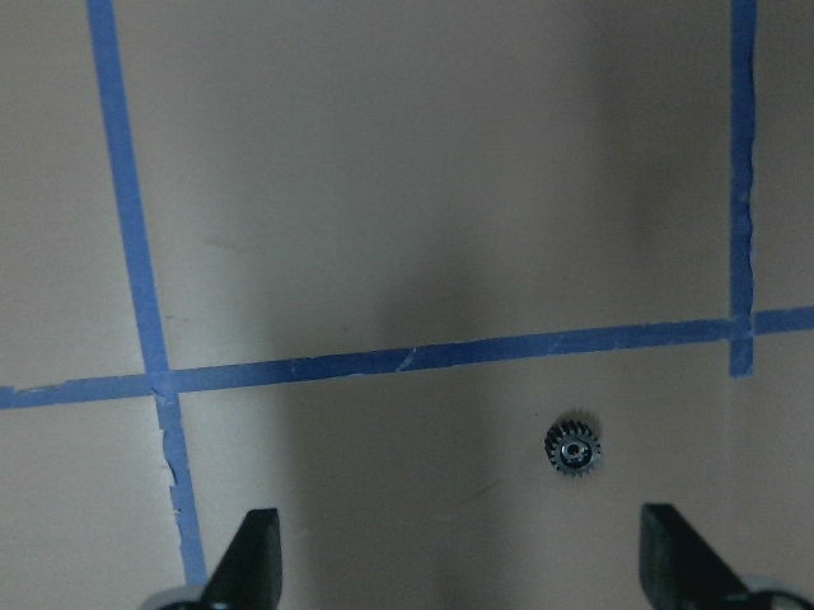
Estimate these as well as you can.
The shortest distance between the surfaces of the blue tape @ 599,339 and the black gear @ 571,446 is 3 cm.
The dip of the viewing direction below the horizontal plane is 80°.
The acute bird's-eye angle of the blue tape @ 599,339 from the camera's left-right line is 6°.
